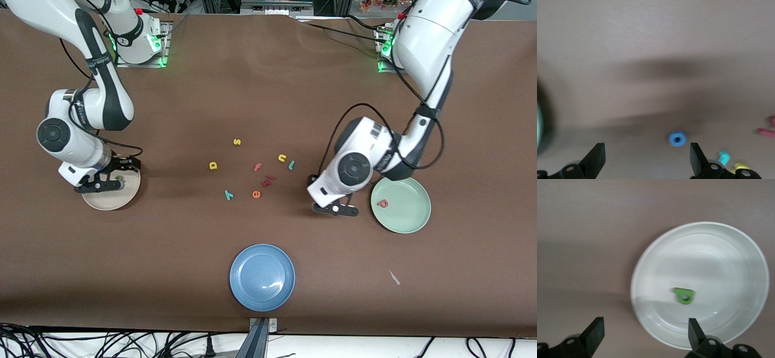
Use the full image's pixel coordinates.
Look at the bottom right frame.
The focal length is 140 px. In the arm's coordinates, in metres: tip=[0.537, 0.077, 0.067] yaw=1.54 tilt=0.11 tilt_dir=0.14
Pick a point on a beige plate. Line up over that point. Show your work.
Beige plate: at (745, 253)
Where the gripper would land: (648, 299)
Offset right in the image ≈ 0.139 m
Offset up in the image ≈ 0.070 m
Image right, in the arm's axes = (cos(yaw), sin(yaw)) = (cos(1.54), sin(1.54)) = (0.031, 1.000)
Image up, in the arm's axes = (-sin(yaw), cos(yaw)) = (-1.000, 0.031)
Move = offset right × image right + offset up × image up = 0.139 × (0.031, 1.000) + 0.070 × (-1.000, 0.031) = (-0.066, 0.141) m
New position = tip + move = (0.537, 0.077) + (-0.066, 0.141) = (0.471, 0.218) m
Distance to move = √((-0.066)² + 0.141²) = 0.156 m
Lined up before moving (within 0.02 m)? 0.156 ≥ 0.02, so no
